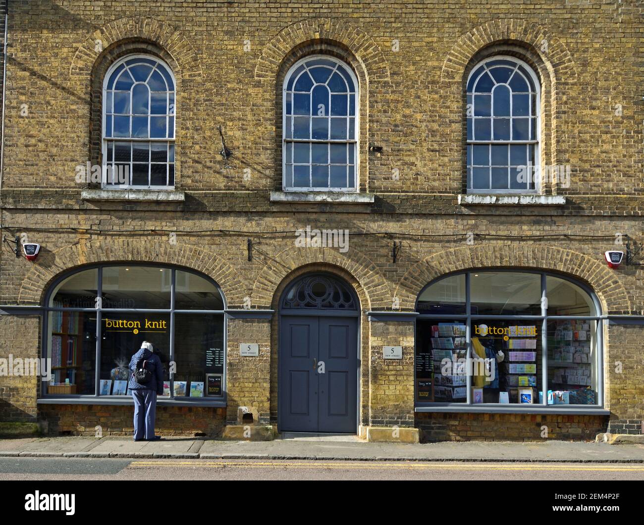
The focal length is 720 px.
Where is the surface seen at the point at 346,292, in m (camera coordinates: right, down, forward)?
(0.45, 0.55, 13.21)

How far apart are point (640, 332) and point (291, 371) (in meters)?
6.32

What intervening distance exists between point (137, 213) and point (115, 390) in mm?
3249

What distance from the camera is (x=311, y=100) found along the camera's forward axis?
44.0 ft

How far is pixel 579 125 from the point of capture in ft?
43.0

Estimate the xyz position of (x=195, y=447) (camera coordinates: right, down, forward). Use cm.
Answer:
(-208, 304, 1180)

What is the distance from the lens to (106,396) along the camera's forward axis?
1301 centimetres

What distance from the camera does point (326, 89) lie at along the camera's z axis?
13.5m

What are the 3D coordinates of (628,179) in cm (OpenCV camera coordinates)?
(557, -151, 1308)

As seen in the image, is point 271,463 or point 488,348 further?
point 488,348

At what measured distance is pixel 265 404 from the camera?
1271 cm

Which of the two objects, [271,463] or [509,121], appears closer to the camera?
[271,463]

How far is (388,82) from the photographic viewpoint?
13.1 meters

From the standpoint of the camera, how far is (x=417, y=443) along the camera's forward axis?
1258 cm

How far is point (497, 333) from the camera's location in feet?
43.2

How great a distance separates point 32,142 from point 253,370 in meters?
5.74

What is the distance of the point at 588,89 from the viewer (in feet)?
43.1

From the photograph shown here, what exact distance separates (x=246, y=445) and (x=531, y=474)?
4.63 m

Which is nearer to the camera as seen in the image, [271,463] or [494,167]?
[271,463]

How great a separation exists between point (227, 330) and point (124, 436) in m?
2.63

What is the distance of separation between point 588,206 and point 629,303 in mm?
1873
